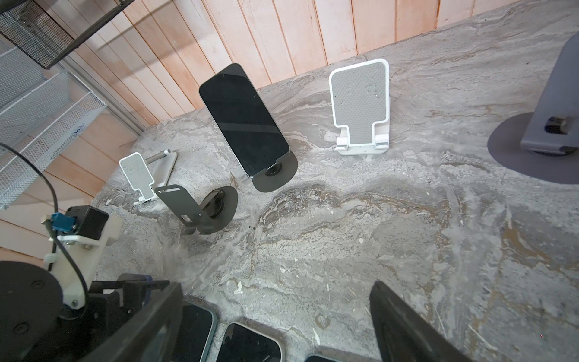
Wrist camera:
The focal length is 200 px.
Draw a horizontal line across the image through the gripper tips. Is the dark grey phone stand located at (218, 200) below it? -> no
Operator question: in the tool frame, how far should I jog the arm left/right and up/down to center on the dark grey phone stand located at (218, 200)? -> left 94 mm, down 101 mm
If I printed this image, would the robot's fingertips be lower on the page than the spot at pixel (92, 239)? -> yes
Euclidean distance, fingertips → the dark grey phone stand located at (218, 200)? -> 270 mm
